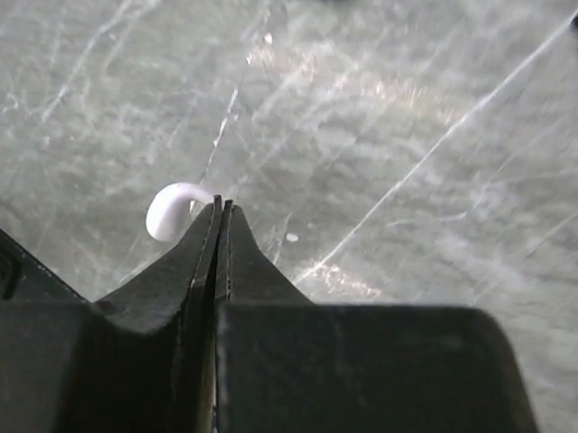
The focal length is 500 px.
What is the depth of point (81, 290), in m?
0.428
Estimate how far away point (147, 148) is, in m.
0.408
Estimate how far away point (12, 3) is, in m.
0.525
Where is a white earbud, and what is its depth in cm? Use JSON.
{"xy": [168, 213], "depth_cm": 15.0}
